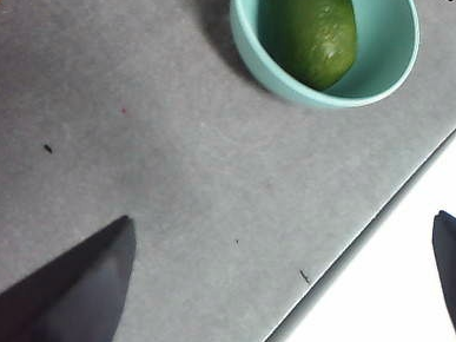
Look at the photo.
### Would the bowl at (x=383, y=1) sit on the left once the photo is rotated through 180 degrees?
yes

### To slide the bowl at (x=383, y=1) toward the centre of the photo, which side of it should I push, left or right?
right

